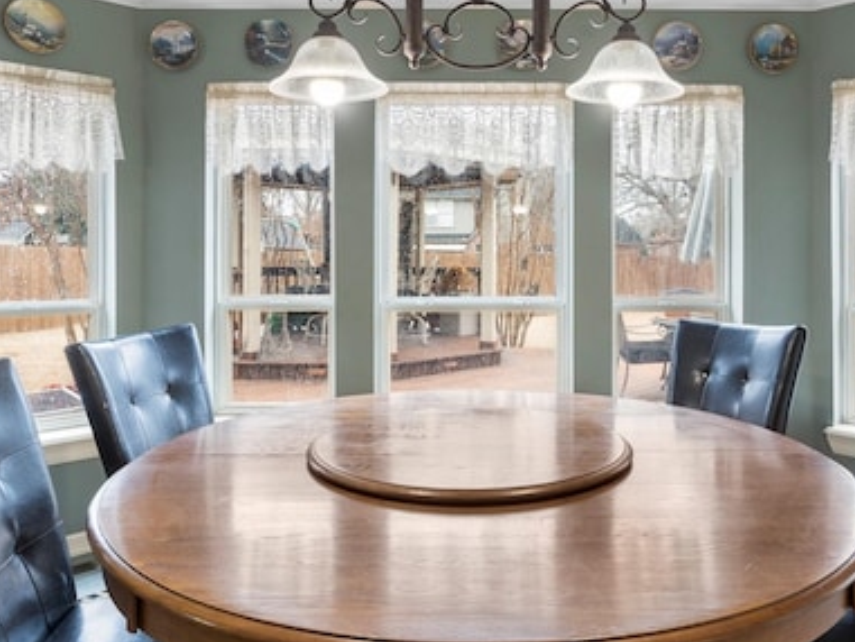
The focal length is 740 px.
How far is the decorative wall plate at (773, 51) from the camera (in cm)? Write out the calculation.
Edge pixels: (773, 21), (773, 74)
Real size ≈ 21.8 cm
Size in the image = 74 − 21 = 53 px
Depth = focal length × real size / size in the image = 740 × 21.8 / 53 = 304.4 cm
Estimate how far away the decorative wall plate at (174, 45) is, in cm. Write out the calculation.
Edge pixels: (174, 19), (174, 70)
Real size ≈ 21.3 cm
Size in the image = 70 − 19 = 51 px
Depth = focal length × real size / size in the image = 740 × 21.3 / 51 = 309.1 cm
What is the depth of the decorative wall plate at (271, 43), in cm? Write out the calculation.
Edge pixels: (243, 43), (293, 43)
Real size ≈ 21.0 cm
Size in the image = 293 − 243 = 50 px
Depth = focal length × real size / size in the image = 740 × 21.0 / 50 = 310.8 cm
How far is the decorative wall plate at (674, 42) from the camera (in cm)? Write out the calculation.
Edge pixels: (678, 20), (678, 72)
Real size ≈ 21.7 cm
Size in the image = 72 − 20 = 52 px
Depth = focal length × real size / size in the image = 740 × 21.7 / 52 = 308.8 cm
